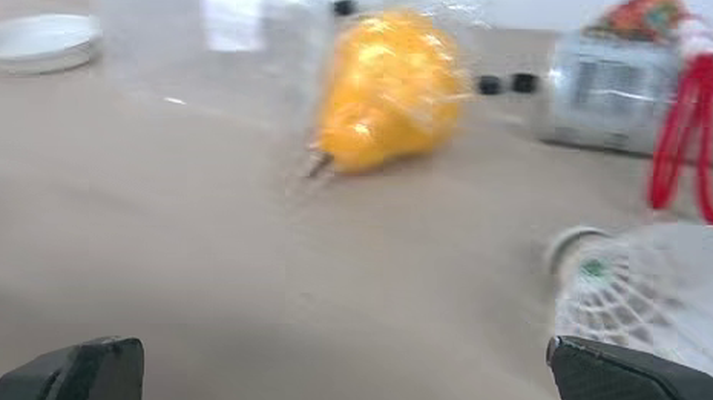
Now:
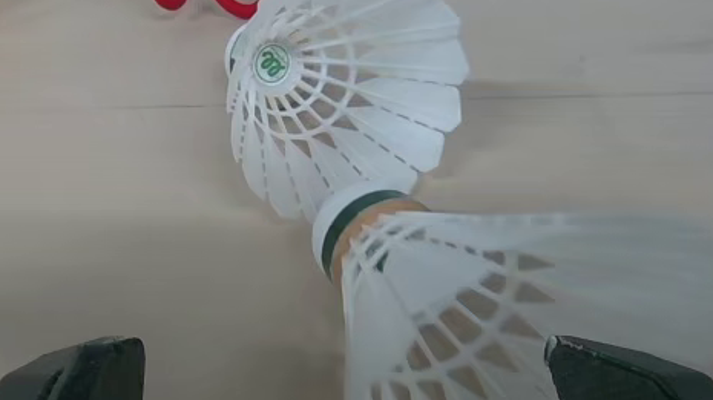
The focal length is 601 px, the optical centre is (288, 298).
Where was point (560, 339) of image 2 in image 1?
on the gripper
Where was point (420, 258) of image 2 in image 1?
out of view
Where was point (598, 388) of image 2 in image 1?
on the gripper
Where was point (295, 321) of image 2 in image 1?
out of view
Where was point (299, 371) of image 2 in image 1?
out of view
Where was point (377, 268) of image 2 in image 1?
out of view
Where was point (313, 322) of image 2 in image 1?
out of view
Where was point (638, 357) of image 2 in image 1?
on the gripper
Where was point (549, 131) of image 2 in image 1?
out of view
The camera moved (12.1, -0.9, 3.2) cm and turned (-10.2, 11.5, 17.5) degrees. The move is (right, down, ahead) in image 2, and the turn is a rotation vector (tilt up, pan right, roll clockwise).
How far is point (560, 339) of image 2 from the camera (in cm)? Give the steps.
In image 1: it moves with the camera, so can't triangulate
Depth ≈ 9.5 cm
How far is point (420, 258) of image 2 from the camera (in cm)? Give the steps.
In image 1: out of view, so can't triangulate
Depth ≈ 12.5 cm
